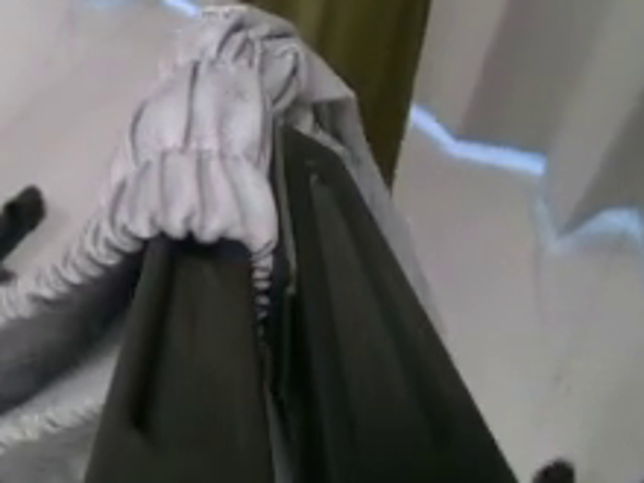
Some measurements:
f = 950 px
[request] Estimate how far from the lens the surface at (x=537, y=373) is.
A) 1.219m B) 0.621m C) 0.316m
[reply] A)
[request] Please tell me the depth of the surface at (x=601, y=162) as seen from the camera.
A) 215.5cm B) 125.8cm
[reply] B)
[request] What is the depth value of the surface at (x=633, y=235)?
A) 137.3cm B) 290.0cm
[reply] A)
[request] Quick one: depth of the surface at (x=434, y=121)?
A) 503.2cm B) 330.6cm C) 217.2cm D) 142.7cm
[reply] D)
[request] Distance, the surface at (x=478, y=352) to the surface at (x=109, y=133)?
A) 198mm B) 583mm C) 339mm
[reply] B)
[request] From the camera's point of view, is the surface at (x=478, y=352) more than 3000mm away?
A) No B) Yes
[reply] A)
